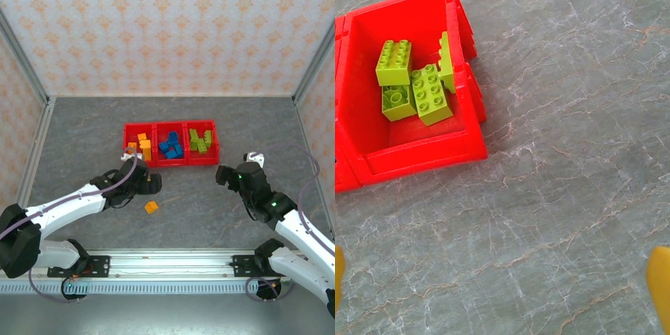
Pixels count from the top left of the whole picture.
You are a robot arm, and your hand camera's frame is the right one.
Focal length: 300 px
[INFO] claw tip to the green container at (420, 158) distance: 18.2 cm
